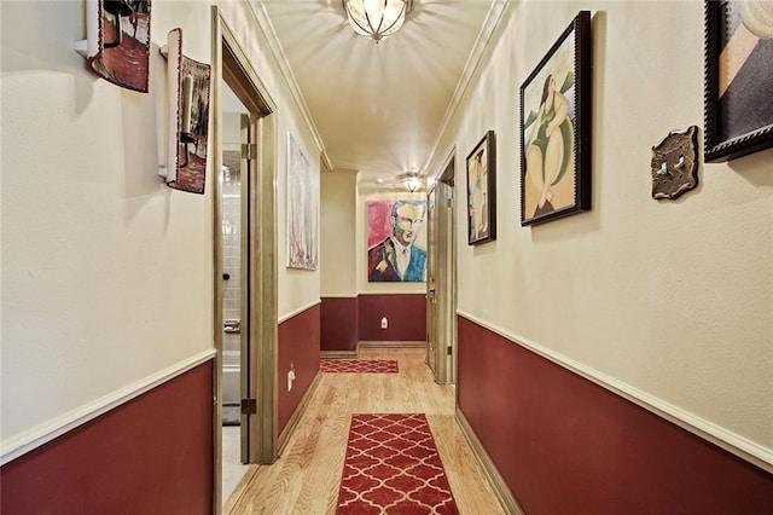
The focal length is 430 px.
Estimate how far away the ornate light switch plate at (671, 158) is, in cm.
91.0
